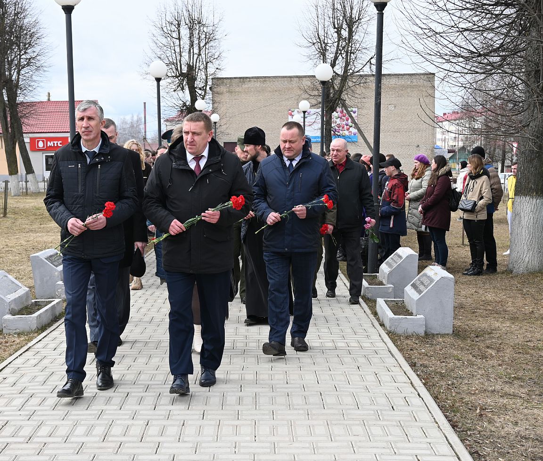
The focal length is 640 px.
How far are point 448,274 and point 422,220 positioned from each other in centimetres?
452

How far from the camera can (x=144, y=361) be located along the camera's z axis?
18.8 ft

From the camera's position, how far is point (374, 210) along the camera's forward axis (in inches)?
334

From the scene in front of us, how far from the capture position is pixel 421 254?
42.5ft

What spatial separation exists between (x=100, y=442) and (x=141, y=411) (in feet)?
1.76

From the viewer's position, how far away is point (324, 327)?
7.12 meters

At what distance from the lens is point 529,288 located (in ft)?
31.4

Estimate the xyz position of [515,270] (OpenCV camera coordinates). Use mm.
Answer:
(4049, 664, 10656)

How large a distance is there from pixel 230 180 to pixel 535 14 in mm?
5817

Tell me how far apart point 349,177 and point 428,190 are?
3100 mm

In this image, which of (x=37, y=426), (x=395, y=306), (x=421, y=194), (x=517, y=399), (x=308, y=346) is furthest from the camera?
(x=421, y=194)

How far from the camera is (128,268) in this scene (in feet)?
18.8

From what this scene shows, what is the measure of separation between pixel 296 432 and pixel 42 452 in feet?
5.10

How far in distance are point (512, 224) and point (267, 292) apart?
18.7 feet

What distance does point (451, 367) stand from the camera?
5.80 metres

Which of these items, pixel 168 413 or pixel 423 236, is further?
pixel 423 236

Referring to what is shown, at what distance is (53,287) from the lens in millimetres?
8461

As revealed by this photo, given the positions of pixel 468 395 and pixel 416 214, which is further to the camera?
pixel 416 214

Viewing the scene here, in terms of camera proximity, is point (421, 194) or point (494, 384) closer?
point (494, 384)

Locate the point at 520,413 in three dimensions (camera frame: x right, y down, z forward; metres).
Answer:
(1.83, 1.35, 4.73)

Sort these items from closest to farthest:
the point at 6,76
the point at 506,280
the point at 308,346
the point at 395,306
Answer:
1. the point at 308,346
2. the point at 395,306
3. the point at 506,280
4. the point at 6,76

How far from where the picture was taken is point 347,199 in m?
8.38

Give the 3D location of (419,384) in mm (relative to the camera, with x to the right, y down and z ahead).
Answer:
(1174, 1224, 5109)
